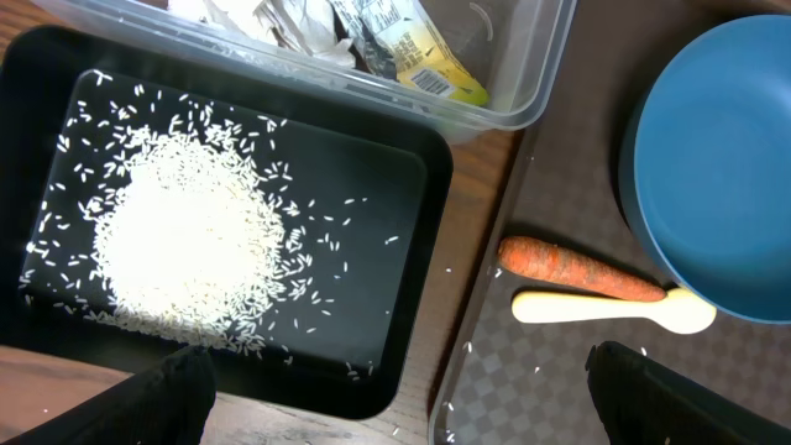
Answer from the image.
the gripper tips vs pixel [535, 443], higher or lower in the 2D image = higher
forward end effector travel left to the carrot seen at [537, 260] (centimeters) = 16.0
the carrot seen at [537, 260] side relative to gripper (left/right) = right
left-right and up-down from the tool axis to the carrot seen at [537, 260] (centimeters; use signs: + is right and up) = (9.3, -6.9)
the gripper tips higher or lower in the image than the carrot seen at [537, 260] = lower
